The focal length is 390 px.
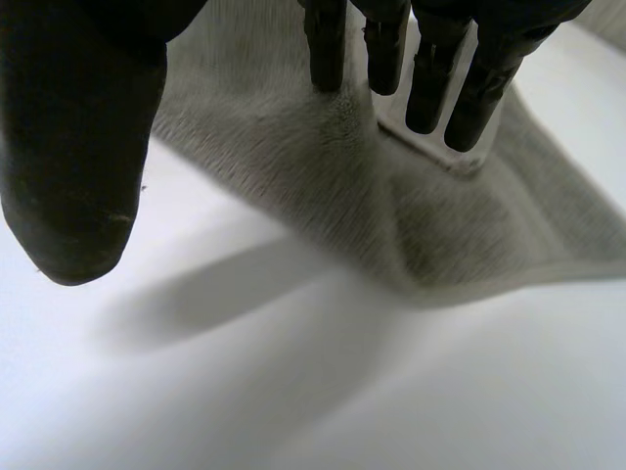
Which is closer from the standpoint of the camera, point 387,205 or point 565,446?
point 565,446

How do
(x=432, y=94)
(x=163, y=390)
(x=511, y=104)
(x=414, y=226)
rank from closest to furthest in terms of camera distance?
(x=163, y=390), (x=432, y=94), (x=414, y=226), (x=511, y=104)

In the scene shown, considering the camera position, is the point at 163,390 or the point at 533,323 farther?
the point at 533,323

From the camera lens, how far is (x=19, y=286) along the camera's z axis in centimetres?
13.1

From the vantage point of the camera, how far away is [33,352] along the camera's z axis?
121 millimetres

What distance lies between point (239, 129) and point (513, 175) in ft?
0.562

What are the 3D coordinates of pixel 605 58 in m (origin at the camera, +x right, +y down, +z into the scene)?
(0.393, -0.230, 0.506)

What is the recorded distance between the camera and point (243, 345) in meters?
0.139

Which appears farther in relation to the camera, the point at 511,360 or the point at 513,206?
the point at 513,206

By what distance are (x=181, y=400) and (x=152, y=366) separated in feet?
0.050

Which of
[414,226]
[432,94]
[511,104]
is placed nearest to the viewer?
[432,94]

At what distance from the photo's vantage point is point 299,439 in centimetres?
12.5

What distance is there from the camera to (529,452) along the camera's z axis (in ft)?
0.459

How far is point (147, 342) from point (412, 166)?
0.160 metres

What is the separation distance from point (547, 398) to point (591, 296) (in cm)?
7.1

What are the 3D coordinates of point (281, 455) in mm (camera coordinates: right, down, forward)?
(-9, 71, 121)

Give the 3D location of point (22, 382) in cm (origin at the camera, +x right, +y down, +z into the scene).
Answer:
(-8.8, 4.6, 11.6)

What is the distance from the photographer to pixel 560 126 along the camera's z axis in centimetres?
30.9

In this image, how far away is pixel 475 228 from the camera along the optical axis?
0.656 ft

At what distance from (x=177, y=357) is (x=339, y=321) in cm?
6.2

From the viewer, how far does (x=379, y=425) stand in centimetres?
13.3

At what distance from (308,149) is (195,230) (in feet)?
0.231

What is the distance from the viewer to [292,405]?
13.1cm
